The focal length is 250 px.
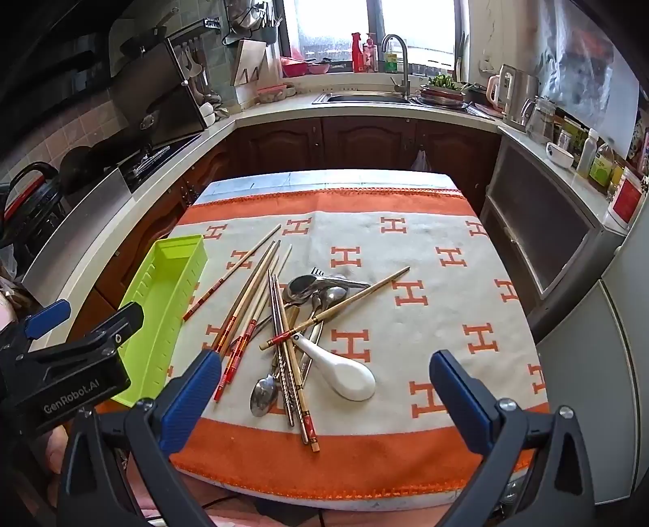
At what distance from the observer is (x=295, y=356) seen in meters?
0.277

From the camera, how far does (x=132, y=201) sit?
432mm

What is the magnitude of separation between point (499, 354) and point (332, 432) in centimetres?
22.9

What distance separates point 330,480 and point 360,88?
1555 mm

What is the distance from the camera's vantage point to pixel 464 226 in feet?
1.369

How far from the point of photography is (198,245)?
0.369 m

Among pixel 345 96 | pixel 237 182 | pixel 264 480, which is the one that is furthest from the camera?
pixel 345 96

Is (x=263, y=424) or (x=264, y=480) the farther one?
(x=263, y=424)

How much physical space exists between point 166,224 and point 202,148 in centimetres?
27.9

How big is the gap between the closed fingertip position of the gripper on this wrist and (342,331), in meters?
0.178

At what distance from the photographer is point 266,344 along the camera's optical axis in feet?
0.900

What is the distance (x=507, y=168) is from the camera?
0.698 m

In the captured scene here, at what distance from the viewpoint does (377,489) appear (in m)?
0.176

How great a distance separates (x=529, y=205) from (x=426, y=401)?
30.78 inches

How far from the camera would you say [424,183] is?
21.03 inches

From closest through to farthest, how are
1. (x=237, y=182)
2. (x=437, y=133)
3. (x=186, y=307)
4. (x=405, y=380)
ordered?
(x=405, y=380) → (x=186, y=307) → (x=237, y=182) → (x=437, y=133)

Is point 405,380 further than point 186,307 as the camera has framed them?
No

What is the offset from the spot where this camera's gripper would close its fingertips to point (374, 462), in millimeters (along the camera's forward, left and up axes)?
(68, -48, -148)

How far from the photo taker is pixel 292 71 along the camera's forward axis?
104.4cm

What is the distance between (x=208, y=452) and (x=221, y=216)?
0.448 meters

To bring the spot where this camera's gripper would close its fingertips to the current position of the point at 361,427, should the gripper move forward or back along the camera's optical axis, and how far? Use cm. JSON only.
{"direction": "forward", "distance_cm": 9.5}

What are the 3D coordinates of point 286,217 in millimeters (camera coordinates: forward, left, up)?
(466, 76, 119)

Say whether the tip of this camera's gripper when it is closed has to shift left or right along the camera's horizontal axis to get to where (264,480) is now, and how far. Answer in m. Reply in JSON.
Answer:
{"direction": "left", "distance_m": 0.064}

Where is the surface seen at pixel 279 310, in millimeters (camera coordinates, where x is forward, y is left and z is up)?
(316, 59, -40)

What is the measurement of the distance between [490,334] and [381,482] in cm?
23.0

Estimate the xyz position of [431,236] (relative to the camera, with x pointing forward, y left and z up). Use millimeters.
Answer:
(405, -187, 76)

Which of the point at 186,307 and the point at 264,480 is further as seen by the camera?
the point at 186,307
